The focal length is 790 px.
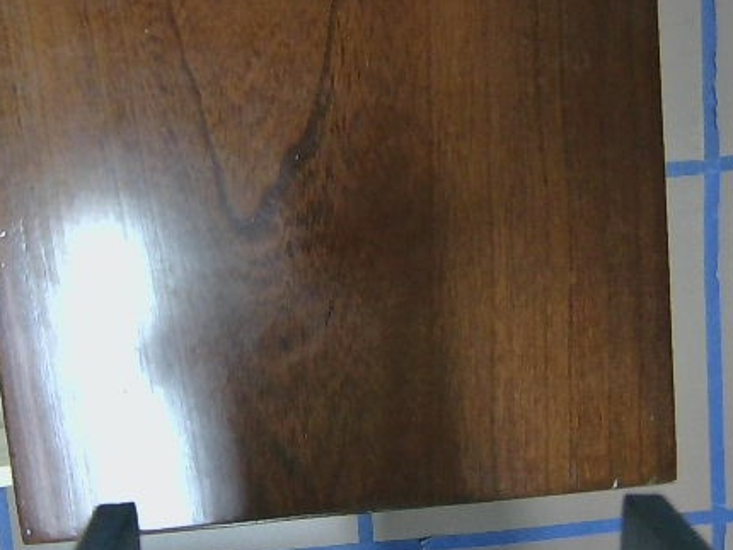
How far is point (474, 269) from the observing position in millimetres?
290

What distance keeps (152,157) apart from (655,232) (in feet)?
0.604

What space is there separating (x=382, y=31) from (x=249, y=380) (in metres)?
0.134

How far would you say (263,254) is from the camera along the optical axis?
283 mm

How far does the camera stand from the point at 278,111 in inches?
10.82

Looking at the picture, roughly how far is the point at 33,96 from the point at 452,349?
0.576 ft

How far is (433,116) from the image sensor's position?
0.919 ft

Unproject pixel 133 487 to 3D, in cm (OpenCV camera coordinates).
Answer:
(-8.6, 7.9, 29.2)

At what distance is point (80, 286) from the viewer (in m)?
0.280

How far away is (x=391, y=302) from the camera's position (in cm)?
28.9

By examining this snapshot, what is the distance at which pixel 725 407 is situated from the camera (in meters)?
0.552

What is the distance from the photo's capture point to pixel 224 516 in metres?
0.296

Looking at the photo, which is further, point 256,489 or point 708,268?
point 708,268

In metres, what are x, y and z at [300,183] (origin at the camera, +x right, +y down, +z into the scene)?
(-0.023, -0.033, 0.280)

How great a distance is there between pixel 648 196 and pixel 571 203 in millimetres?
28

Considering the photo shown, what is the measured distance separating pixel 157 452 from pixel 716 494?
425mm

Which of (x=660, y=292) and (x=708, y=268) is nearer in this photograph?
(x=660, y=292)

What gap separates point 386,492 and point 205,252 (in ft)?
0.366

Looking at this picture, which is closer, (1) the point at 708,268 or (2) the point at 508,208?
(2) the point at 508,208

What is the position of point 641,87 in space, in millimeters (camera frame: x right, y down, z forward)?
(98, -67, 286)

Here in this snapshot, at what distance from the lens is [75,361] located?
11.16 inches
